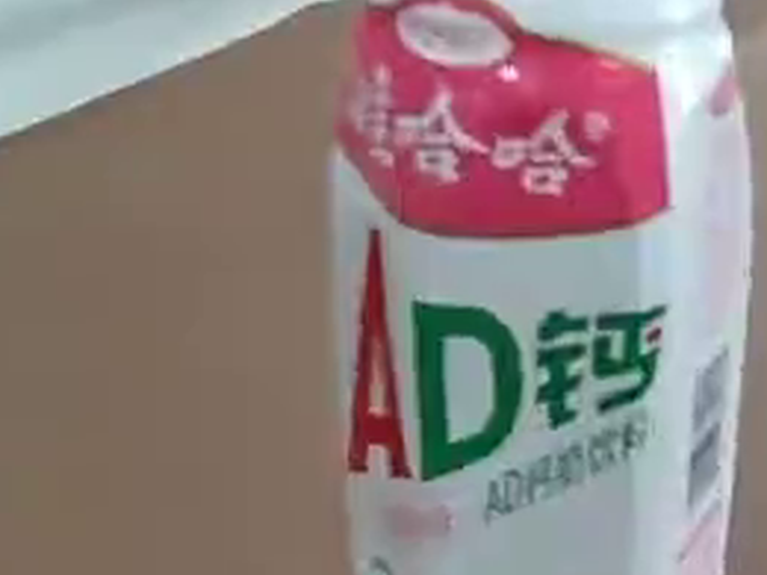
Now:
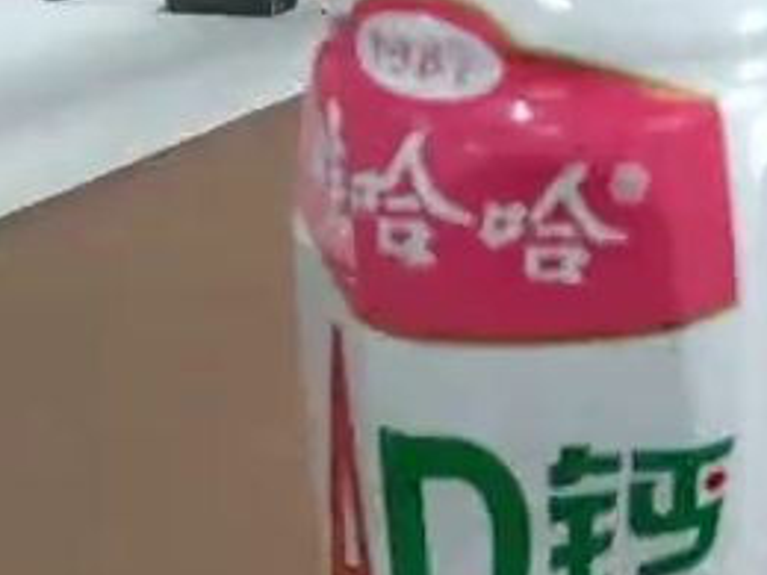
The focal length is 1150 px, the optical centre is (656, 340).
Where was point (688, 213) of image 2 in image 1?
[637, 145]
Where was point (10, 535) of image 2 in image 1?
[12, 442]
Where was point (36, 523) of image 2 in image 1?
[34, 432]
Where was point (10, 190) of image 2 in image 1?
out of view
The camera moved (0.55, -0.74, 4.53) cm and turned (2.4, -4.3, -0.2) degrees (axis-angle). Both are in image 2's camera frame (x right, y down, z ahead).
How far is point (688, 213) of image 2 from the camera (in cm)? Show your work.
In image 1: (637, 145)
Lens distortion: small
Without the rotation = (637, 145) rotated by (-2.4, 4.3, 0.2) degrees = (724, 194)
Parallax in x = 724 - 688 = 36 px
Pixels from centre = 724 - 656 = 68 px
Depth = (focal length * move right - pixels from centre * move ahead) / parallax = (1150 * 0.55 - 68 * 4.53) / 36 = (632.5 - 308.04) / 36 = 324.46 / 36 = 9.0 cm
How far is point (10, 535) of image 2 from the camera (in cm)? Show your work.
In image 1: (12, 442)
Lens distortion: too large to triangulate
Depth by eye ~ 28.7 cm
